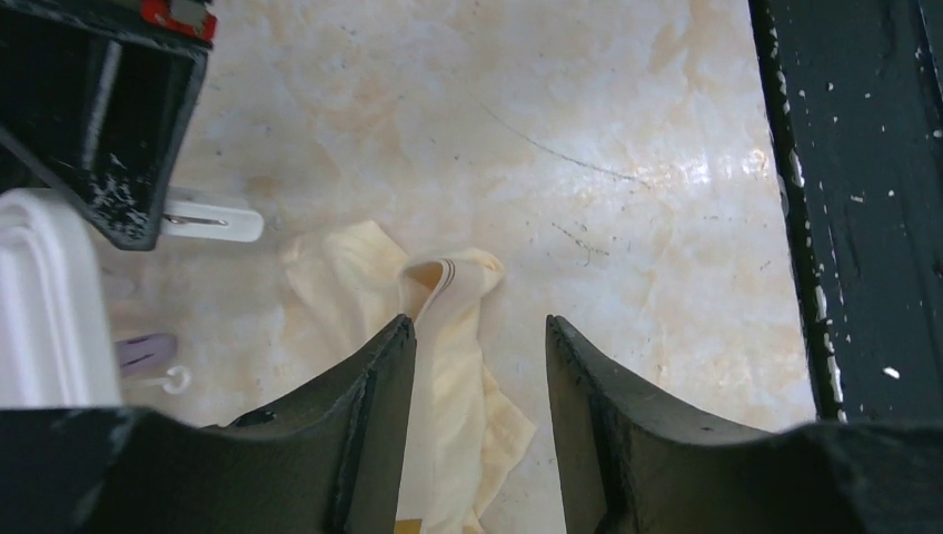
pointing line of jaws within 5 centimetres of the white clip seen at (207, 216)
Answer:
No
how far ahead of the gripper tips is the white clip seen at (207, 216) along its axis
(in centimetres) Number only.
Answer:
5.9
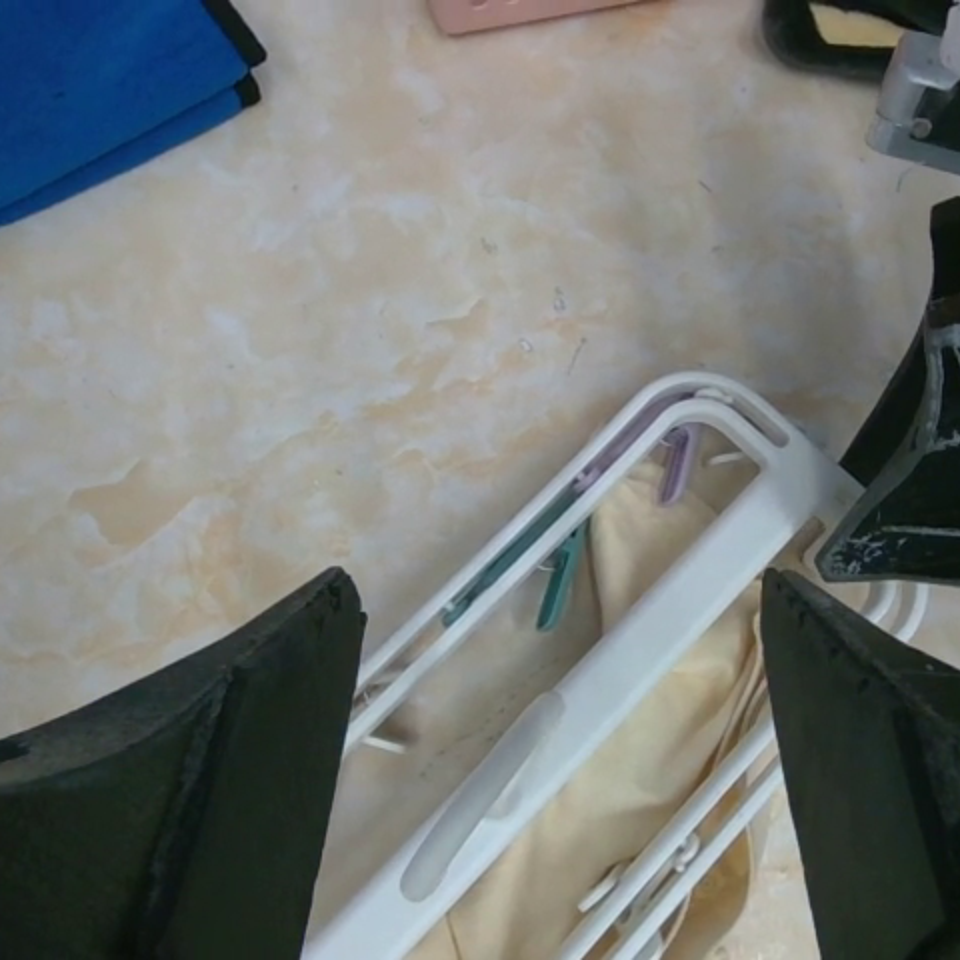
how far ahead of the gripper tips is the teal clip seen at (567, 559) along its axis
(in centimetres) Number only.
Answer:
11.2
